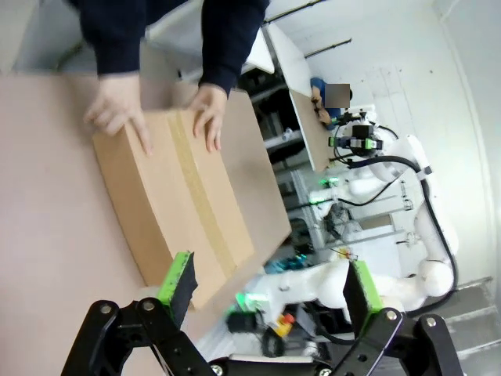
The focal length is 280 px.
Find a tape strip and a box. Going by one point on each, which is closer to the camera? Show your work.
Tape strip: at (183, 149), depth ≈ 53.7 cm
Box: at (173, 197), depth ≈ 48.2 cm
Comparison: 48.2 < 53.7
Answer: box
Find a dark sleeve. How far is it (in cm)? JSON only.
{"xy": [232, 23], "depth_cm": 53.7}
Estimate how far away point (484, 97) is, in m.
2.105
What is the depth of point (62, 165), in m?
0.404
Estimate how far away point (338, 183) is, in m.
2.570
